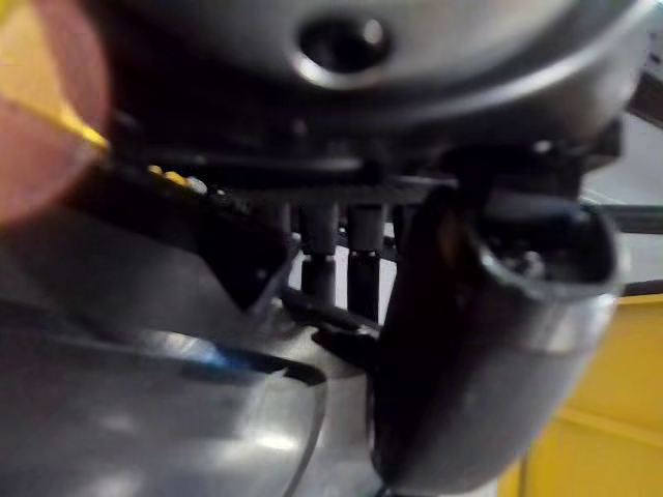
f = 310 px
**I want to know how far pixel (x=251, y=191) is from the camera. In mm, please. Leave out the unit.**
67

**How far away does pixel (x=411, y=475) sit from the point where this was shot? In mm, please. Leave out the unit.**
60

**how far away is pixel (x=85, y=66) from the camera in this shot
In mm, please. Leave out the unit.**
42

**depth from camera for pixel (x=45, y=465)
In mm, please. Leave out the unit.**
52

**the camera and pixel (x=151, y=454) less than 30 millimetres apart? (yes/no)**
No.

